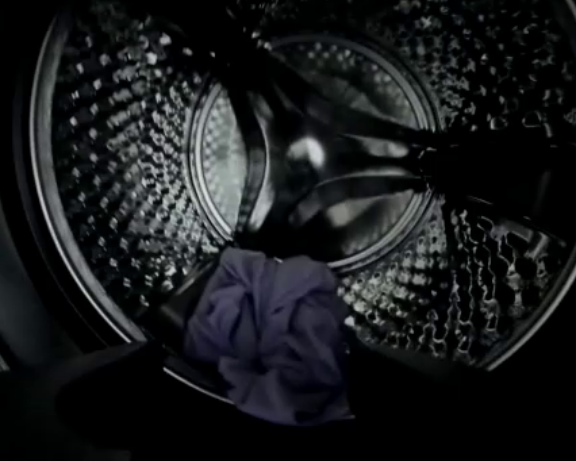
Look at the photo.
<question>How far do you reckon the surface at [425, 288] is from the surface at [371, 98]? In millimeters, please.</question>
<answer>345mm</answer>
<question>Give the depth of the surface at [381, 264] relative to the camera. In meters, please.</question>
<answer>0.417m</answer>
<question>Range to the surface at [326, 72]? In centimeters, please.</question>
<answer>35.1cm</answer>
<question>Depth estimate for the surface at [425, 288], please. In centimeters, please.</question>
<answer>28.4cm</answer>
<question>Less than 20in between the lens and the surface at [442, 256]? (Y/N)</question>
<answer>Y</answer>
